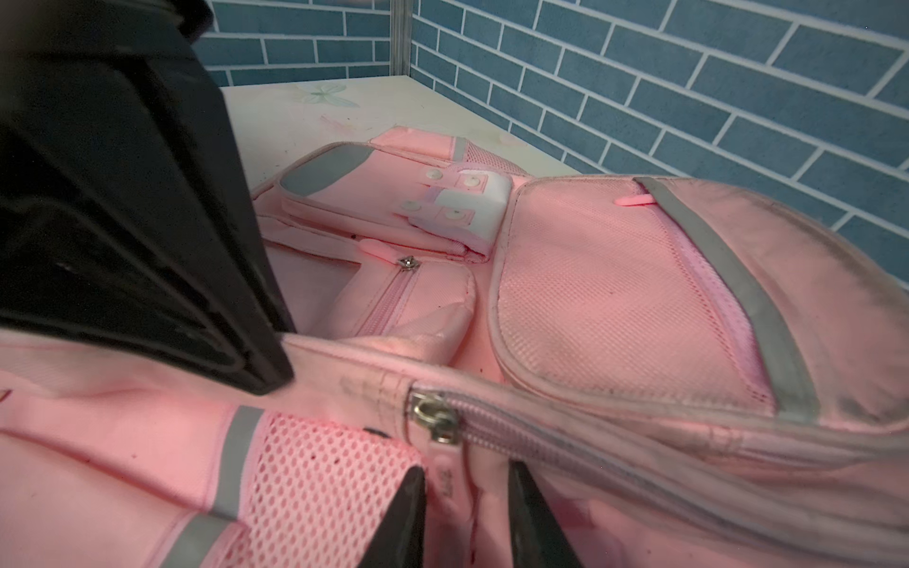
**What's the straight-line gap from fingertip to the metal slider at x=432, y=418, in meters? Roughly is fine.**
0.02 meters

**you're the gripper. is the main zip at x=521, y=438 less than 0.01 meters from your fingertips? (yes/no)**
no

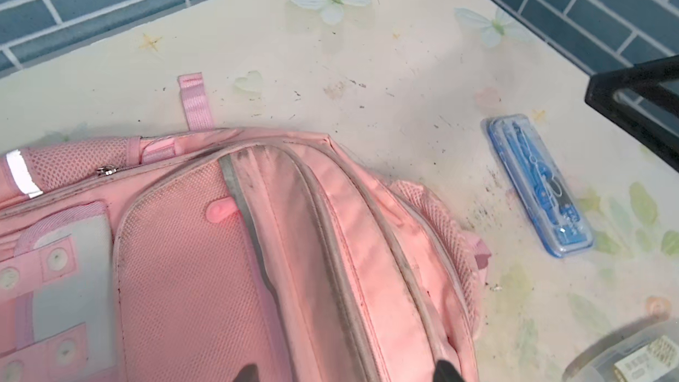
**What's the straight-line gap from fingertip to the bag at x=184, y=290, in meters? Roughly is fine.**
0.18 meters

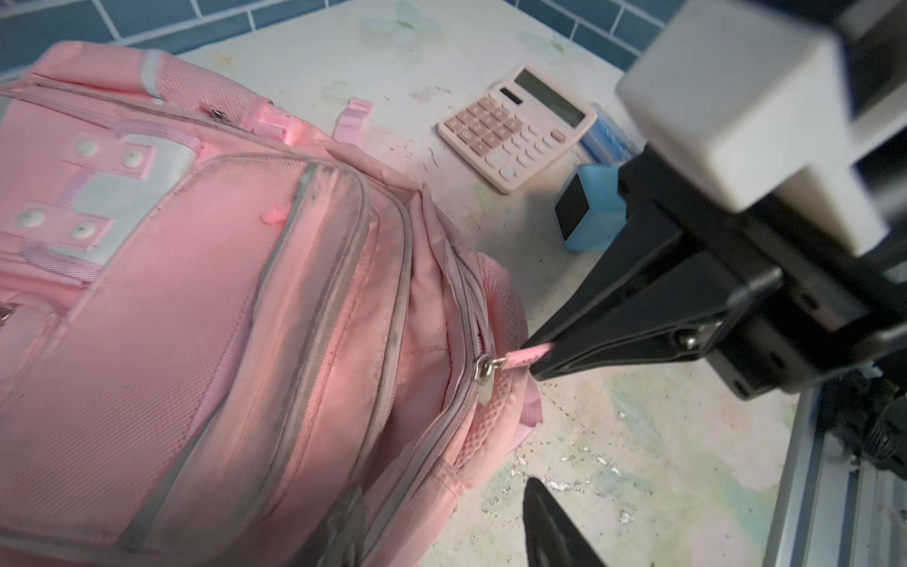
**What's the straight-line gap from fingertip to the calculator at x=516, y=127, in meters? Roughly is fine.**
0.37 meters

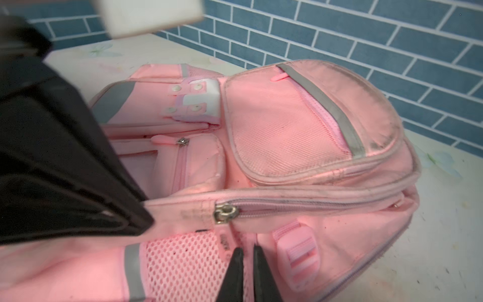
**What's the straight-line gap from fingertip to the main zipper, in meters? Roughly is fine.**
0.05 meters

